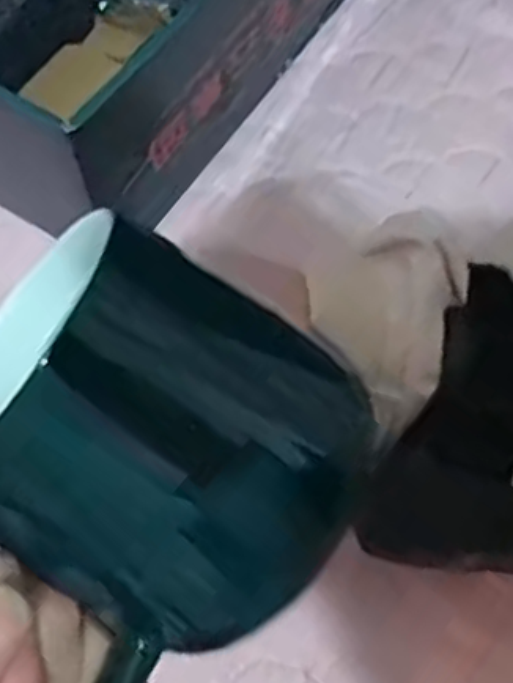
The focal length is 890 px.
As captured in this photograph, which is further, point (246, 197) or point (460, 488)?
point (246, 197)

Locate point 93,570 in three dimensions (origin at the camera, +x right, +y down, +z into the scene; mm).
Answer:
(-37, 52, 206)

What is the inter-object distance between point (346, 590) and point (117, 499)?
0.158m

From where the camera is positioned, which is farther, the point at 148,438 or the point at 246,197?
the point at 246,197

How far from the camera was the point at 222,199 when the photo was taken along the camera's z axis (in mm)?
414

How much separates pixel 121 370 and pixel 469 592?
7.63 inches

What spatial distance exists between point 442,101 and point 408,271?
18.9 centimetres

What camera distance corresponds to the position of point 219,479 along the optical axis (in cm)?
21.7

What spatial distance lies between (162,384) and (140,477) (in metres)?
0.022

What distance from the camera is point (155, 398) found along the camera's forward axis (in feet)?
0.686

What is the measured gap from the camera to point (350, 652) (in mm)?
333

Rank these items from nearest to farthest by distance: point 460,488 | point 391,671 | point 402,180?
point 460,488
point 391,671
point 402,180

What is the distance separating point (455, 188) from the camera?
421mm

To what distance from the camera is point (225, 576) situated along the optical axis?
21.9 cm

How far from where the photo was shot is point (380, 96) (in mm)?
447

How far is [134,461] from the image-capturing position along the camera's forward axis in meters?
0.208

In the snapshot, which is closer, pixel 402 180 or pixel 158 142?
pixel 158 142

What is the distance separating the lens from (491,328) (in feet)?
0.984

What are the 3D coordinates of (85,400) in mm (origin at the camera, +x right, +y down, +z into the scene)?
(-39, 13, 203)

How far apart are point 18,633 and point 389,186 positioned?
293 mm

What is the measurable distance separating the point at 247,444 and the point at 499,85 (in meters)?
0.303

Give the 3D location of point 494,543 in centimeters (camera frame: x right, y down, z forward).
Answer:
(7.9, 6.7, 30.1)

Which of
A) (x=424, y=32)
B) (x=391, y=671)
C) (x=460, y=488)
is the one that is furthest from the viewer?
(x=424, y=32)
